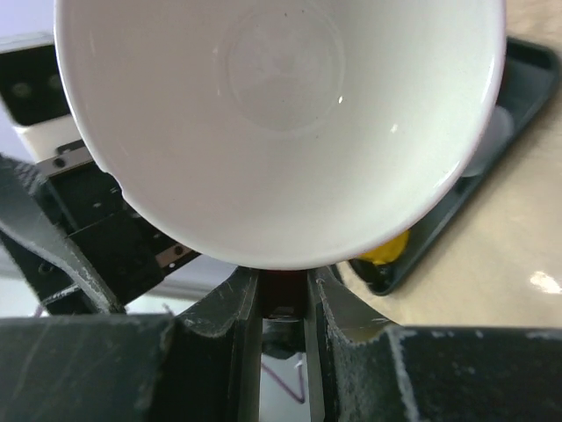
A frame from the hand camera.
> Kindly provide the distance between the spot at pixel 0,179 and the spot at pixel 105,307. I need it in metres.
0.098 m
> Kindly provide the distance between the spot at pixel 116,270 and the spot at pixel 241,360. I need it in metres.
0.158 m
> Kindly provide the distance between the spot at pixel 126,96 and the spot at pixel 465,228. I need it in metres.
0.386 m
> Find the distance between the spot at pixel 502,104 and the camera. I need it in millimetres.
385 mm
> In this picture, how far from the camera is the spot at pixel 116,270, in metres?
0.201 m
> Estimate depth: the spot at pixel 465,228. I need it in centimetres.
39.6 cm
